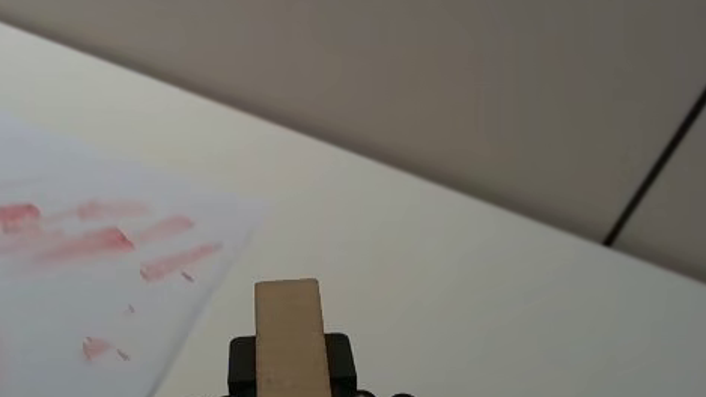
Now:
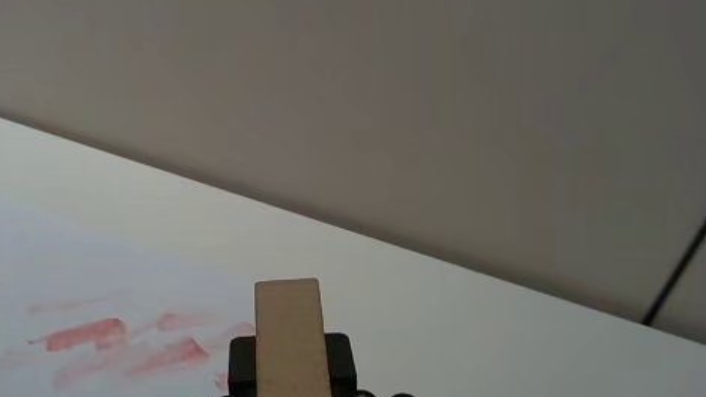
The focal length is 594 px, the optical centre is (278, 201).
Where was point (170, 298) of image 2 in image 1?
[94, 187]
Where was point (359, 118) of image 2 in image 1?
[315, 10]
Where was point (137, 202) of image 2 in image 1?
[64, 93]
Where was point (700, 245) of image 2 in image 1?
[664, 157]
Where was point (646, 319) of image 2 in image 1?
[608, 238]
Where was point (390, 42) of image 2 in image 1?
out of view
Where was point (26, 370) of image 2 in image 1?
out of view
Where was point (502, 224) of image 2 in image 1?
[461, 134]
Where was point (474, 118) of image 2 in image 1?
[440, 10]
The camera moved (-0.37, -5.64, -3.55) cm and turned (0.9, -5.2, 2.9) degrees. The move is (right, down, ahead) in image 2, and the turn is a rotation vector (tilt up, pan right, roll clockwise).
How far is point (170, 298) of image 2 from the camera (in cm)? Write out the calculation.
In image 1: (94, 187)
Lens distortion: small
Corrected for the turn = (94, 187) rotated by (-0.9, 5.2, -2.9) degrees = (151, 204)
Shift in y = 204 - 298 = -94 px
Pixels from centre = 204 - 201 = 3 px
Depth = (focal length * move down - pixels from centre * move ahead) / shift = (594 * (-5.64) - 3 * (-3.55)) / (-94) = (-3350.16 - (-10.65)) / (-94) = -3339.51 / (-94) = 35.5 cm
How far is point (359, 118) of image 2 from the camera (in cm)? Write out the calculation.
In image 1: (315, 10)
Lens distortion: small
Corrected for the turn = (315, 10) rotated by (-0.9, 5.2, -2.9) degrees = (360, 16)
Shift in y = 16 - 118 = -102 px
Pixels from centre = 16 - 201 = -185 px
Depth = (focal length * move down - pixels from centre * move ahead) / shift = (594 * (-5.64) - (-185) * (-3.55)) / (-102) = (-3350.16 - 656.75) / (-102) = -4006.91 / (-102) = 39.3 cm
